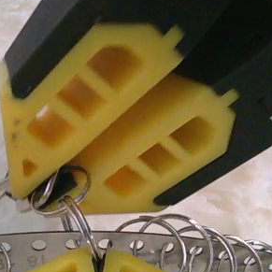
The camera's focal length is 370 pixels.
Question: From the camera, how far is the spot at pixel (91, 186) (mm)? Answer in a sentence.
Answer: The image puts the spot at pixel (91, 186) at a depth of 101 mm.

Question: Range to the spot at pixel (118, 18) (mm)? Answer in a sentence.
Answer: In this image, the depth of the spot at pixel (118, 18) is roughly 76 mm.

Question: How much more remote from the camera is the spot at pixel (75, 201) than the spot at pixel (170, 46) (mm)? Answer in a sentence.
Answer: Relative to the spot at pixel (170, 46), the spot at pixel (75, 201) is further back by 21 mm.

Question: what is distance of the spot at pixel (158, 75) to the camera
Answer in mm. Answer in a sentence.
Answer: In camera coordinates, the spot at pixel (158, 75) has a depth of 84 mm.

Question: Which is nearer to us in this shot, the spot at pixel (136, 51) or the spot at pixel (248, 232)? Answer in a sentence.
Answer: When the spot at pixel (136, 51) and the spot at pixel (248, 232) are compared by distance to the camera, the closer is the spot at pixel (136, 51).

